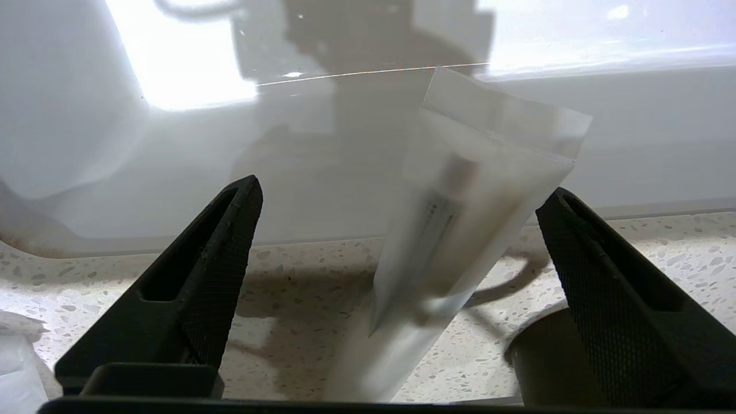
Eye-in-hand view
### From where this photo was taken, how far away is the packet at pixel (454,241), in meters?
0.103 m

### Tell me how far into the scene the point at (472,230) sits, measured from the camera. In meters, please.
0.101 m

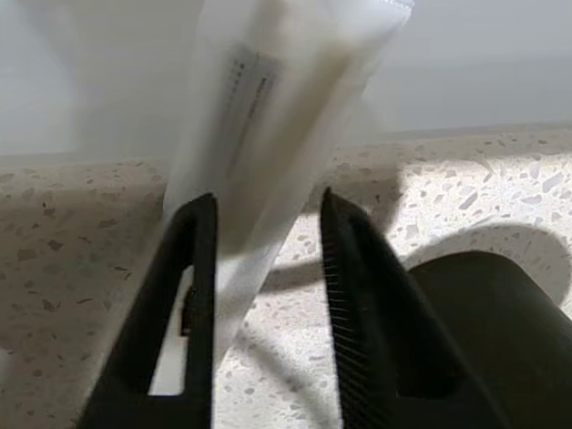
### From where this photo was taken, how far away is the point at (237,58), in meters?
0.126 m

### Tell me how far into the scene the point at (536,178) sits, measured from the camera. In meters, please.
0.178 m

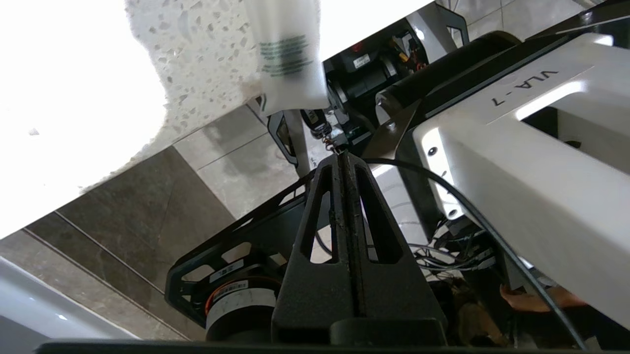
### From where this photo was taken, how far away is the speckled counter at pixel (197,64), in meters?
0.167 m

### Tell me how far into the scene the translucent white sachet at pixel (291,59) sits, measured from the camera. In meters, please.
0.159 m

